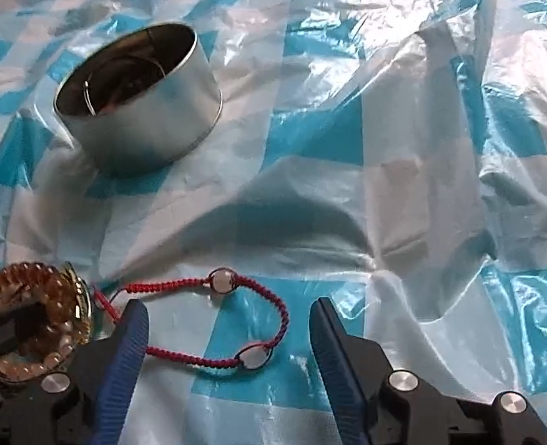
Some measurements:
Query: By how much does the camera's distance to the spot at 255,278 exceed its distance to the spot at 270,413? No need to be exact.
Result: 5 cm
Query: What distance separates the spot at 501,16 from the camera? No need to be exact.
Result: 22 cm
Query: What distance is there between the spot at 255,278 and the spot at 501,16? No need to be exact.
Result: 26 cm
Query: I need to know if the spot at 341,106 is closer than 10 cm to the camera.
Result: no
Query: The spot at 66,393 further away than the spot at 383,45?
Result: no
